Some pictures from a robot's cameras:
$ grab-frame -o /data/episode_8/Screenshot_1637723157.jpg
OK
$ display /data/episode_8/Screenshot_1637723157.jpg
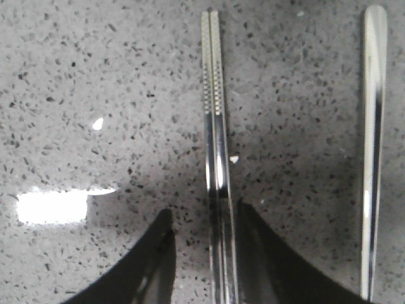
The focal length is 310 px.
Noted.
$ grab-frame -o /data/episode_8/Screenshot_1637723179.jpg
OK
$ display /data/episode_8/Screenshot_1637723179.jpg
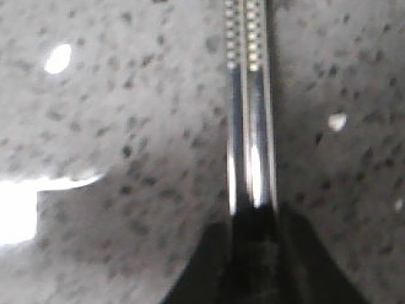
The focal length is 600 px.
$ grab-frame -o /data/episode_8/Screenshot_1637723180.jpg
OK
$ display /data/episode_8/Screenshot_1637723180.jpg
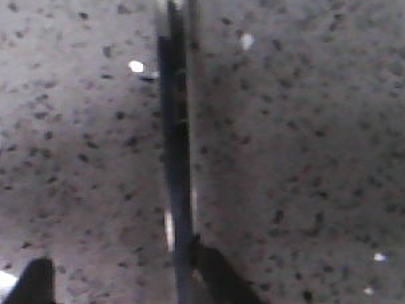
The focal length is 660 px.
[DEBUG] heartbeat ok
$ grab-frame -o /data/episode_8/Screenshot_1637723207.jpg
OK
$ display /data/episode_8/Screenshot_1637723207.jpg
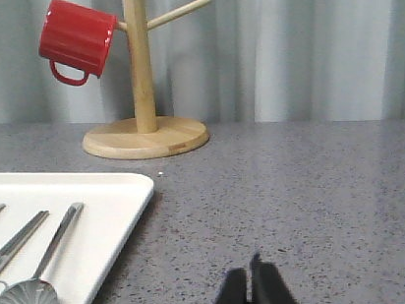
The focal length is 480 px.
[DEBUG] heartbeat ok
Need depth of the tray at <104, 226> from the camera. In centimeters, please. 38.6 centimetres
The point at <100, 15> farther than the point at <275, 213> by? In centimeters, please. 13.4 centimetres
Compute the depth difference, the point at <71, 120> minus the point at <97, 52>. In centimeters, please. 18.3 centimetres
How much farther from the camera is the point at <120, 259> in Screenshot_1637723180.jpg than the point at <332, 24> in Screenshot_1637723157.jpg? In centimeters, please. 3.1 centimetres
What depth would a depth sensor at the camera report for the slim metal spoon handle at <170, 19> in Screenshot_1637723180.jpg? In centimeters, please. 15.0 centimetres
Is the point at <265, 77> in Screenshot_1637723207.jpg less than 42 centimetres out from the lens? no
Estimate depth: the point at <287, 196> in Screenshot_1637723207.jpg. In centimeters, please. 42.4 centimetres
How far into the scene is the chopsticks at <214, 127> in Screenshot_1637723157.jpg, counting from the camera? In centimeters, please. 12.9 centimetres
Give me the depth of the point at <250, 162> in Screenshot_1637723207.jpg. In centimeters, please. 51.0 centimetres
